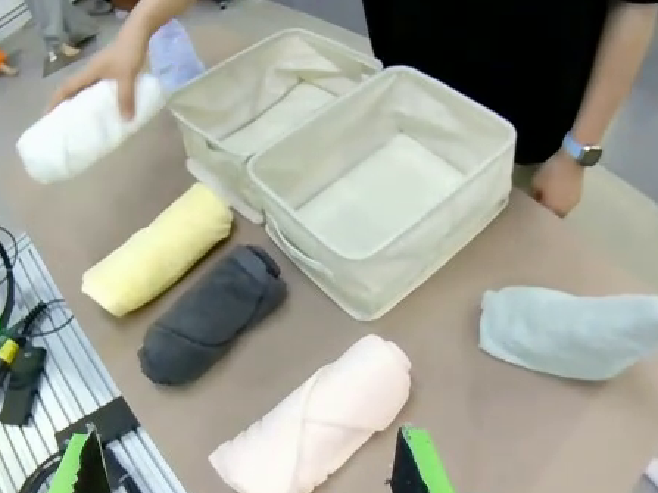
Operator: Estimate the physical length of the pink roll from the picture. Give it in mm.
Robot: 221
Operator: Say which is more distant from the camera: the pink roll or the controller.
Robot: controller
